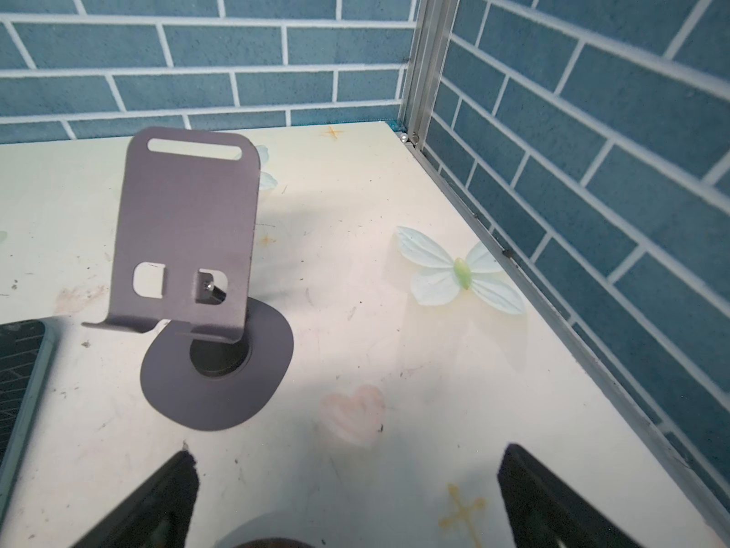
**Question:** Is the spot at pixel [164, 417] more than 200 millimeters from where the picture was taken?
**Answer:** No.

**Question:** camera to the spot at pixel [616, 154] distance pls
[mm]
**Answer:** 244 millimeters.

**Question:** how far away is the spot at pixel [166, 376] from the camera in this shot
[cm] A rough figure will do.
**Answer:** 17 centimeters.

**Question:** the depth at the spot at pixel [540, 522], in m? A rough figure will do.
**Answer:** 0.07 meters.

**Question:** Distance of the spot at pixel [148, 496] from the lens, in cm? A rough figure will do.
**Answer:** 7 centimeters.

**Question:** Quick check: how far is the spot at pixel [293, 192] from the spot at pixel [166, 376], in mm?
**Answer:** 190 millimeters.

